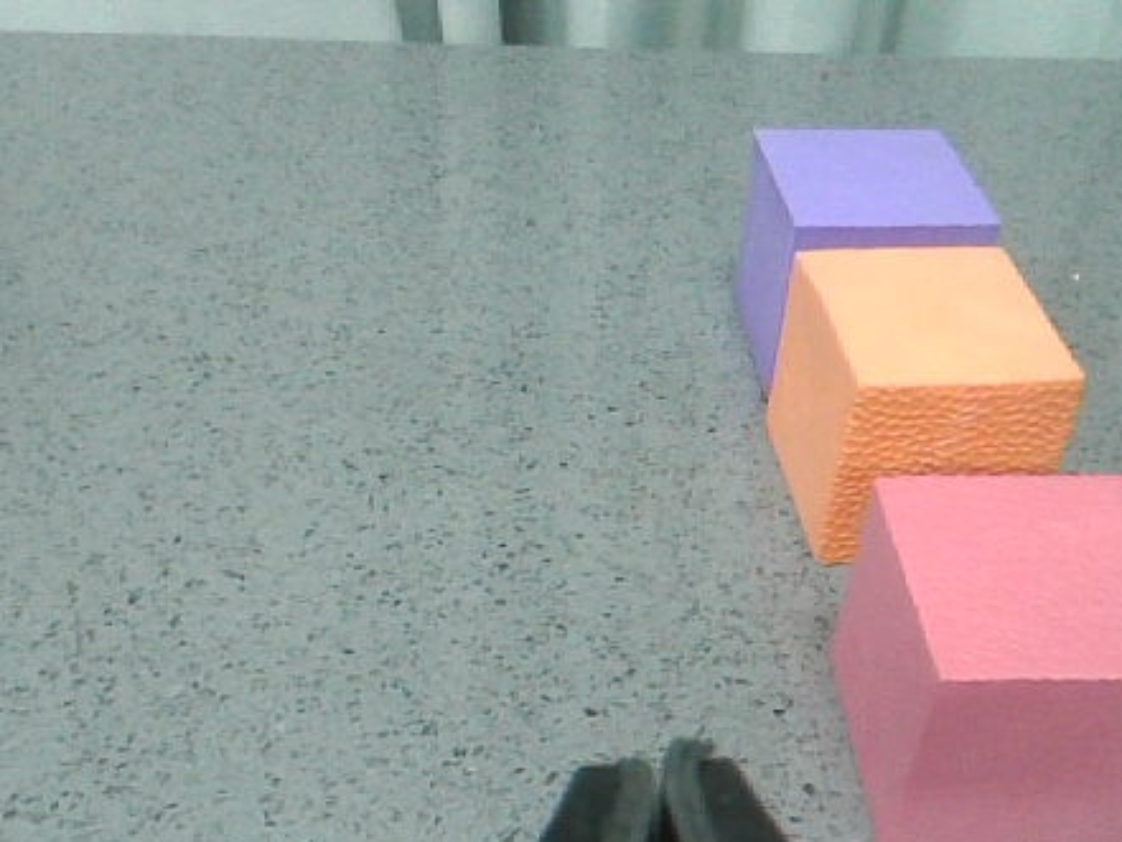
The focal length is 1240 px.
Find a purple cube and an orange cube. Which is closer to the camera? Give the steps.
Purple cube: at (830, 184), depth ≈ 37.0 cm
Orange cube: at (924, 362), depth ≈ 30.4 cm
Comparison: 30.4 < 37.0
Closer to the camera: orange cube
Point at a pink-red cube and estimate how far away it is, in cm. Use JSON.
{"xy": [1039, 667], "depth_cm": 23.2}
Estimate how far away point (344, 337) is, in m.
0.40
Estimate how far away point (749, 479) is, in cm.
36.0
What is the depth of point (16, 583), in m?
0.31
